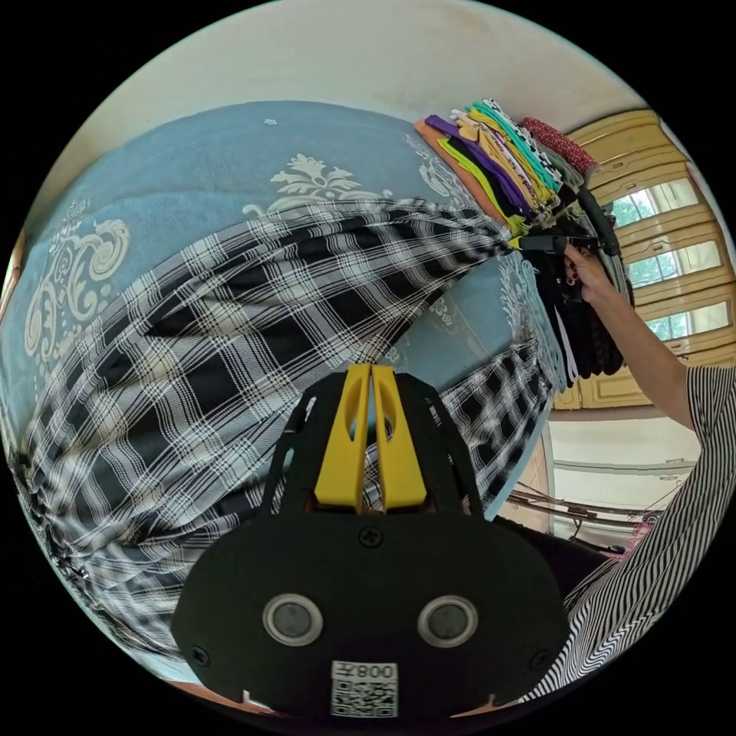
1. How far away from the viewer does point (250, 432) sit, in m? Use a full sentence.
The distance between the lens and point (250, 432) is 0.170 meters.
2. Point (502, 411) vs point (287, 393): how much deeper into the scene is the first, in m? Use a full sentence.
The distance from the camera to point (502, 411) exceeds that to point (287, 393) by 0.149 meters.
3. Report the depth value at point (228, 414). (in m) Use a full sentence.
The distance from the camera to point (228, 414) is 0.162 meters.
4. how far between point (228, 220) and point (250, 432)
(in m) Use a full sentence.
The straight-line distance between point (228, 220) and point (250, 432) is 0.234 meters.
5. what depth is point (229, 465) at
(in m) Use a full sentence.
The depth at point (229, 465) is 0.157 meters.
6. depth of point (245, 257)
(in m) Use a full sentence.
The range from the camera to point (245, 257) is 0.180 meters.
